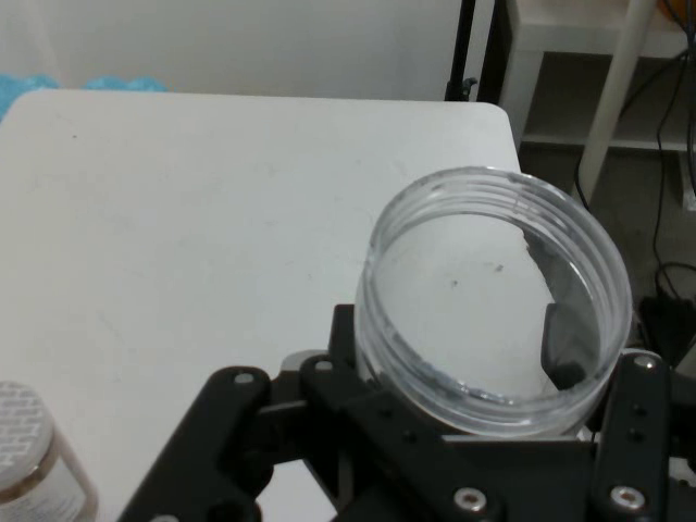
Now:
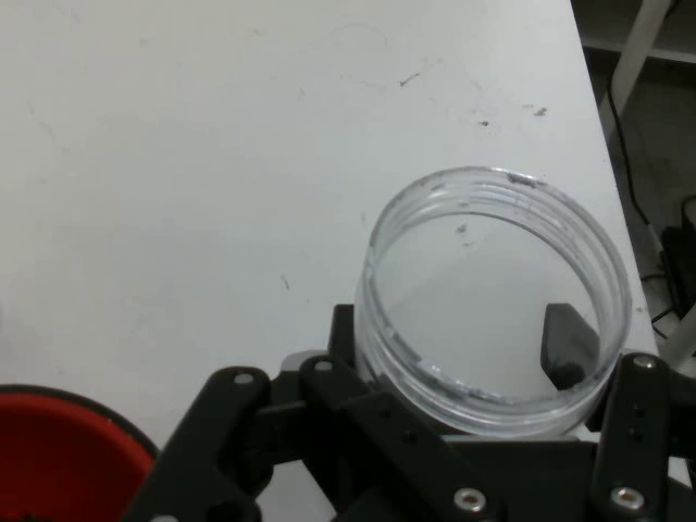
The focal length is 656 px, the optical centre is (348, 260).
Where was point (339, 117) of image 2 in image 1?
[339, 297]
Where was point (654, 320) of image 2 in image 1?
hidden
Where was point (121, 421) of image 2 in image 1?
out of view
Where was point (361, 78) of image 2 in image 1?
[354, 258]
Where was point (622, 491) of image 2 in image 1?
on the gripper
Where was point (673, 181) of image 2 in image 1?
[647, 252]
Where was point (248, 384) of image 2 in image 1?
on the gripper
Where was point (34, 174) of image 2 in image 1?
[111, 375]
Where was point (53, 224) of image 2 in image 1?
[131, 418]
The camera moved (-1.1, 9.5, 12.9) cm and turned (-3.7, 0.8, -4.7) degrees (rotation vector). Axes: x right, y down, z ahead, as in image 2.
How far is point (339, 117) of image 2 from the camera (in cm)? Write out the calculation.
Same point in image 1: (339, 297)
Lens distortion: small
Corrected for the turn = (339, 297) rotated by (3.7, -0.8, 4.7) degrees = (329, 253)
Disparity in y = 253 - 117 = 136 px
Pixels from centre = 253 - 260 = -7 px
Depth = (focal length * move down - pixels from centre * move ahead) / disparity = (656 * 9.5 - (-7) * 12.9) / 136 = (6232 - (-90.3)) / 136 = 6322.3 / 136 = 46.5 cm
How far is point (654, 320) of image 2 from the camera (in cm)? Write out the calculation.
Same point in image 1: hidden, so can't triangulate
Depth: about 106.0 cm
